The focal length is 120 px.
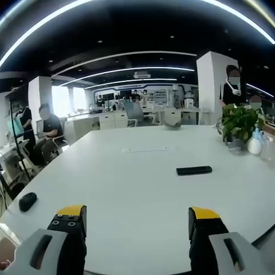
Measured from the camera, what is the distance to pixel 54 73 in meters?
3.274

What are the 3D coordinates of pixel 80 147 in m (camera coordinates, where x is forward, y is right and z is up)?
(0.803, -0.417, -0.067)

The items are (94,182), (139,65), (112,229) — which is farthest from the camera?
(139,65)

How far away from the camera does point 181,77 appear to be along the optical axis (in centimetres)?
512.6

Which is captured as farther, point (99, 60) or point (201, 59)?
point (99, 60)

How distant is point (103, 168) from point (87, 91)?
6.242 metres

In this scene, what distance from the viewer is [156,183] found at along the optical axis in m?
0.391

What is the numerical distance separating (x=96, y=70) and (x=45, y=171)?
5032 millimetres

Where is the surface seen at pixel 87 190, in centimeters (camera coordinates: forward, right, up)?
(37.1, -17.8, -18.4)

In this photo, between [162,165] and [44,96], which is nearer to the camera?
[162,165]

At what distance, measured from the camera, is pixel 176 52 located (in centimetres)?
298.6

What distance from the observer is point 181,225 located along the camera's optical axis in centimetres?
22.0

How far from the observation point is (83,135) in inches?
120.58

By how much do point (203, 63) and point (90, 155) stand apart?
11.522ft

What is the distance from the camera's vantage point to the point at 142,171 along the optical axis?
1.562 feet

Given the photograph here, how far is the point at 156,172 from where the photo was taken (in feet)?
1.492

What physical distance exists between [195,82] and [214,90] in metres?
3.308
